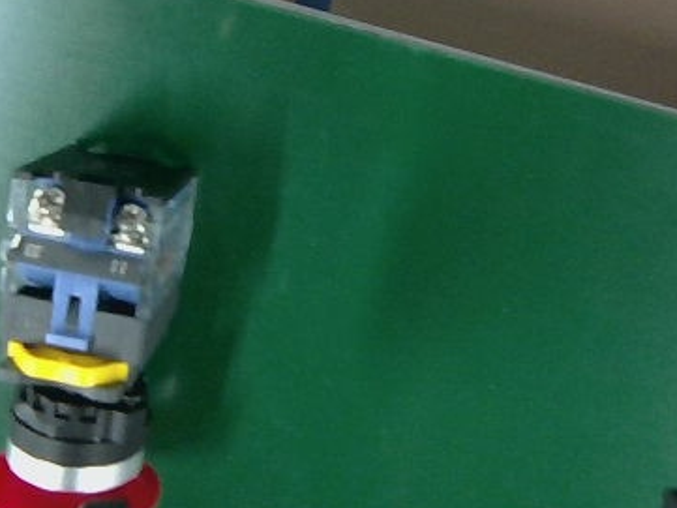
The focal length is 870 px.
In this image, the depth of the spot at (634,298) is roughly 20.2 cm.
The estimated depth of the spot at (407,137) from the camera is 19.1 cm.
The z-distance from the camera to the spot at (310,167) is 19.3 cm.
The spot at (473,96) sits 18.7 cm from the camera.
The distance of the spot at (407,137) from the spot at (473,96) is about 1.7 cm.
The spot at (319,162) is at a depth of 19.3 cm.
